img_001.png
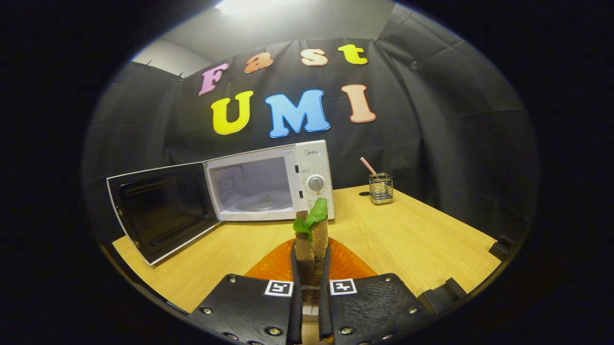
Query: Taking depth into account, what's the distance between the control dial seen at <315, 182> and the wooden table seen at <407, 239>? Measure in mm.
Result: 267
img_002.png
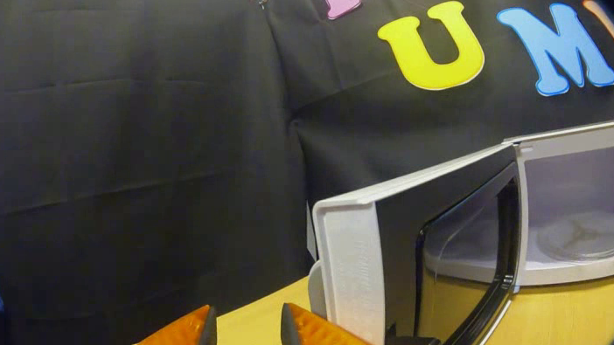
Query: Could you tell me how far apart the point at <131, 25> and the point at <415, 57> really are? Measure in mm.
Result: 943
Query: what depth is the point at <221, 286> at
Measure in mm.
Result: 819
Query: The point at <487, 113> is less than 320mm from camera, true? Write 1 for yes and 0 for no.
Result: 0
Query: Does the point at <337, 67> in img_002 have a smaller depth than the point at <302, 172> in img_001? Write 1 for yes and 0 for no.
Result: 0
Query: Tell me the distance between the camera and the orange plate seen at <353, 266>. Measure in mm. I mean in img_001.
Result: 83
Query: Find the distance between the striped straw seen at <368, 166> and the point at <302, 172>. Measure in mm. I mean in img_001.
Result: 291
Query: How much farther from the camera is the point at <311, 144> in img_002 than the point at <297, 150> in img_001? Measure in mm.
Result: 696
